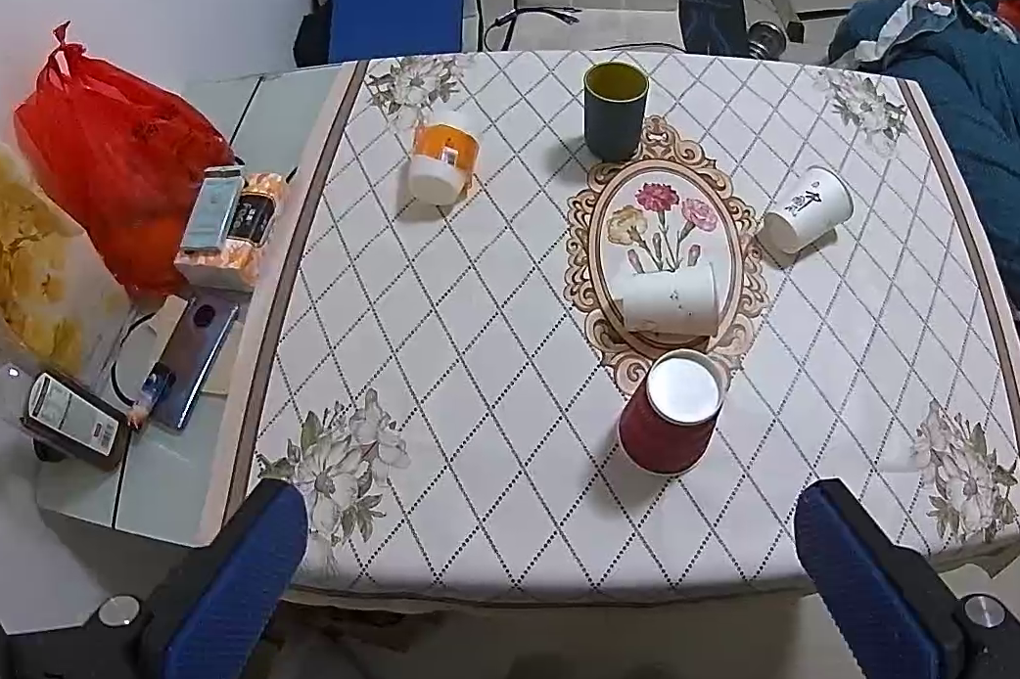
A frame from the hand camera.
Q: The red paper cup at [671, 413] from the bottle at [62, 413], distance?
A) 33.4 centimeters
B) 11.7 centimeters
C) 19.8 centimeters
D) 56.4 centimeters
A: D) 56.4 centimeters
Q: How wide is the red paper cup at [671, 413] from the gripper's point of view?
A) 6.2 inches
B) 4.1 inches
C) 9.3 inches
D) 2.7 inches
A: D) 2.7 inches
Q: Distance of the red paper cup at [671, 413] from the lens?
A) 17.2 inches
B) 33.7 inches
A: A) 17.2 inches
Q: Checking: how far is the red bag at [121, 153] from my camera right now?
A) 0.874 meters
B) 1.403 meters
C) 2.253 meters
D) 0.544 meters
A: D) 0.544 meters
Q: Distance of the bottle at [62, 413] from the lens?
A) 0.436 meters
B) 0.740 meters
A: A) 0.436 meters
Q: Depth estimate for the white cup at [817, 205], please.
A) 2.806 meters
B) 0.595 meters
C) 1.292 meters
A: B) 0.595 meters
